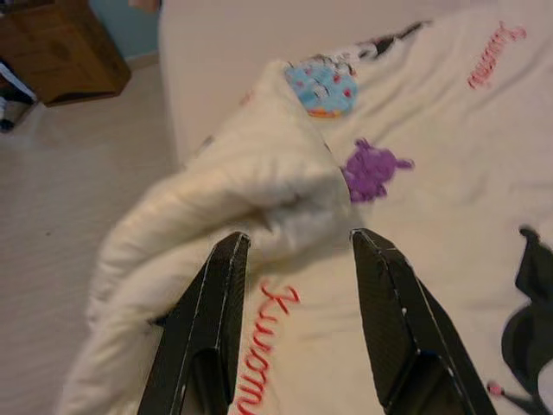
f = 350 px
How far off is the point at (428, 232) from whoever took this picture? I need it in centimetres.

38.8 centimetres

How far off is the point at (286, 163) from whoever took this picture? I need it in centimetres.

33.1 centimetres

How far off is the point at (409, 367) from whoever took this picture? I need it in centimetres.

7.1 centimetres

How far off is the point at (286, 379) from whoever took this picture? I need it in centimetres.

30.7 centimetres

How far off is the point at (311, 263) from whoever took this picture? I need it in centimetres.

37.9 centimetres

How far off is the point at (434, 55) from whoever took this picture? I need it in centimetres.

56.4 centimetres

